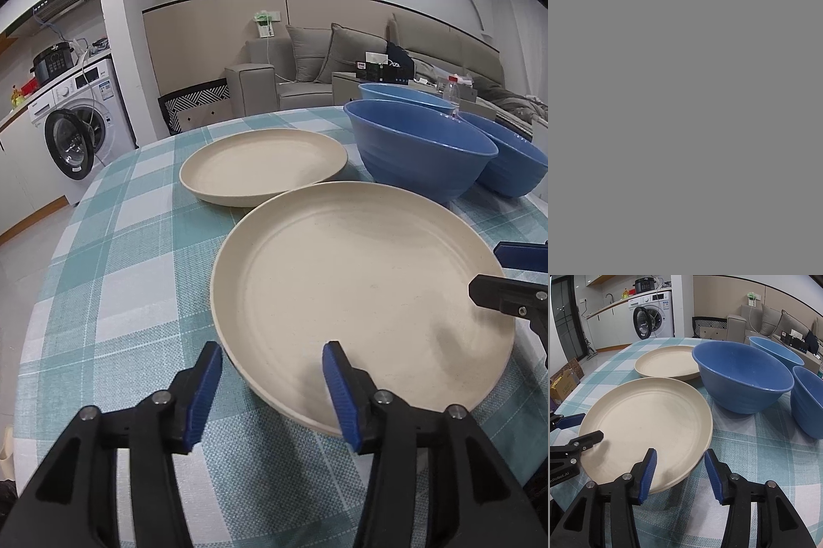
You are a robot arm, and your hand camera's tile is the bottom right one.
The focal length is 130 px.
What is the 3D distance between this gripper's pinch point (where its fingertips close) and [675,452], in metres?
0.03

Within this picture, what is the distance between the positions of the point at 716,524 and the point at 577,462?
0.16 m

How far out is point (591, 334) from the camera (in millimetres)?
1714

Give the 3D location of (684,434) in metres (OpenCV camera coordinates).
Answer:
(-0.003, 0.030, 0.169)

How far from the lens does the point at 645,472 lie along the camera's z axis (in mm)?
78

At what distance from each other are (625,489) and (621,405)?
0.18m

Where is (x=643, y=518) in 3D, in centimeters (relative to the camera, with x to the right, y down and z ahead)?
(-4.8, 12.1, 10.2)

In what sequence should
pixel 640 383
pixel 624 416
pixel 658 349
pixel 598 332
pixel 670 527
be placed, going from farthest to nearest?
1. pixel 598 332
2. pixel 658 349
3. pixel 640 383
4. pixel 624 416
5. pixel 670 527

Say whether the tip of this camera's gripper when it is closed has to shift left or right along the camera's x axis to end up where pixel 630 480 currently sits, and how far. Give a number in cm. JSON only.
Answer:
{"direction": "left", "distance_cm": 3.1}

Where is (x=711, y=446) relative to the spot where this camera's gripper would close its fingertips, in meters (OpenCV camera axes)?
(0.039, 0.002, 0.042)

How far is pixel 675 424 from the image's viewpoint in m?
0.18

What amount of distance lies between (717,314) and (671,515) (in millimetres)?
2184

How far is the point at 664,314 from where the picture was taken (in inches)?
48.96

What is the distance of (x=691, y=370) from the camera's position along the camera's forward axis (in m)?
0.30

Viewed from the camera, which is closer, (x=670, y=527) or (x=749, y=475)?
(x=670, y=527)

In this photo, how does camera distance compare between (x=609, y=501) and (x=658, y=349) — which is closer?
(x=609, y=501)

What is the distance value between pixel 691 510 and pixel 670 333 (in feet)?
5.77

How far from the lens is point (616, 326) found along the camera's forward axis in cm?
155.7

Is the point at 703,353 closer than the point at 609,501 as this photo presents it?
No

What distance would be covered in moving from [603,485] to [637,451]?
0.307 feet

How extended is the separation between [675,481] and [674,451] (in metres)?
0.05

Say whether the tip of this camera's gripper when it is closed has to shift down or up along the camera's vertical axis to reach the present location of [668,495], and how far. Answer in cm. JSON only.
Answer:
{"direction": "down", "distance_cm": 5.1}

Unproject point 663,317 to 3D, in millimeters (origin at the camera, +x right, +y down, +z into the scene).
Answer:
(-273, -1186, 1278)

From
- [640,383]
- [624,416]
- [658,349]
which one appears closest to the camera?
[624,416]

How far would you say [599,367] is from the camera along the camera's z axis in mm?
377

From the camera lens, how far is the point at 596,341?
1.83 m

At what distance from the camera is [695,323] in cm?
168.2
